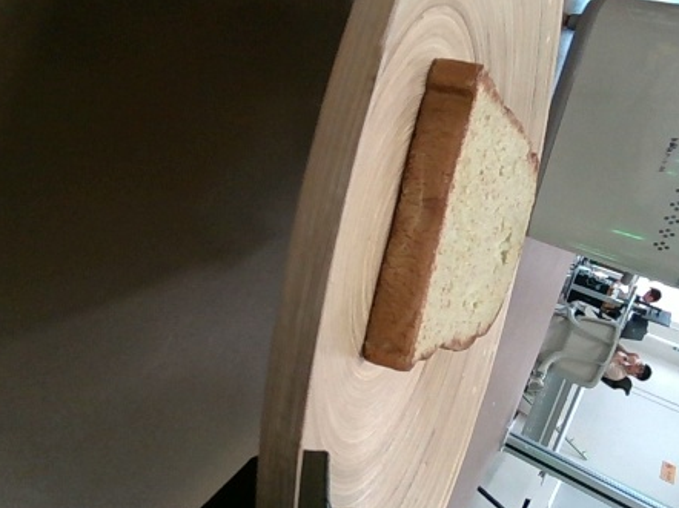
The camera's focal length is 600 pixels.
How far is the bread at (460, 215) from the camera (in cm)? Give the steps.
True size ≈ 8.9 cm
Edges: (426, 356), (493, 85)
Apparent size = √((493 − 426)² + (356 − 85)²) = 279 px
Depth = focal length × true size / apparent size = 600 × 8.9 / 279 = 19.1 cm
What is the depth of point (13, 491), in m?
0.188
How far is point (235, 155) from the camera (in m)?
0.222
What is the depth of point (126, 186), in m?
0.183
